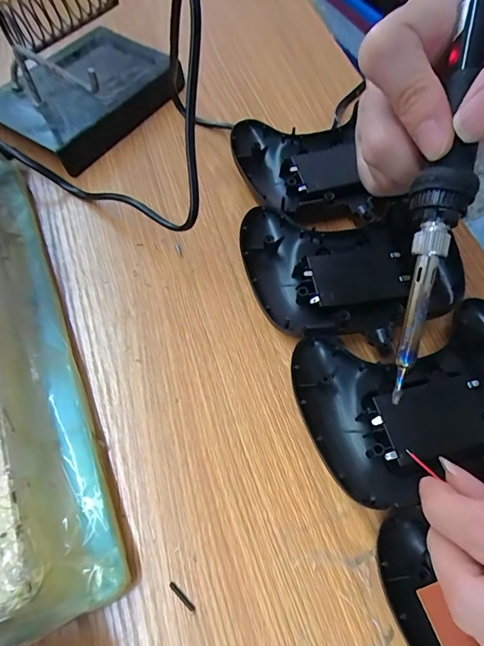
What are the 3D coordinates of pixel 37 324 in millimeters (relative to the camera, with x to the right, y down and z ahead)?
(-107, 2, 208)

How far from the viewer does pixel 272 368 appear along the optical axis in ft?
0.693

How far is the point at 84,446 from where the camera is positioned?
17.8 centimetres

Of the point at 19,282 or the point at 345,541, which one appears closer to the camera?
the point at 345,541

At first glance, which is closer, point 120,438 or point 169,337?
point 120,438

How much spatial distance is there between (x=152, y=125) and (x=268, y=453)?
0.261 metres

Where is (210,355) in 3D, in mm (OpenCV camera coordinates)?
(-17, 19, 216)

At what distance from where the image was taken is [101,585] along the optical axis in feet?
0.478

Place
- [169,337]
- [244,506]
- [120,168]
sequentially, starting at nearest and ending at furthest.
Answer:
[244,506] < [169,337] < [120,168]

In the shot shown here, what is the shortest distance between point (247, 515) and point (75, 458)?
3.28 inches

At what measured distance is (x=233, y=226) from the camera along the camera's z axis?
0.262 metres

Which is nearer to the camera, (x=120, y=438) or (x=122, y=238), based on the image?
(x=120, y=438)

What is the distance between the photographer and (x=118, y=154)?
29.7cm

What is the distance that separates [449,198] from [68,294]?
0.201 metres

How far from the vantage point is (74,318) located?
0.747ft

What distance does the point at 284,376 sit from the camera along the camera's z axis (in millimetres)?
208

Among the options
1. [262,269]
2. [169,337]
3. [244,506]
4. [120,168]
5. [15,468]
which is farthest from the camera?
[120,168]

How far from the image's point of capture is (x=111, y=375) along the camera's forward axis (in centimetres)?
21.0

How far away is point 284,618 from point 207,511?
0.055 m

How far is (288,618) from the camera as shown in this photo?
152 millimetres

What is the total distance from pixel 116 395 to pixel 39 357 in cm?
4.2

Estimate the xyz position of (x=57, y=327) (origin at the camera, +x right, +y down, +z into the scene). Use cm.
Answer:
(-10.0, 0.3, 21.4)

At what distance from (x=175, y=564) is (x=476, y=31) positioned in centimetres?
23.7
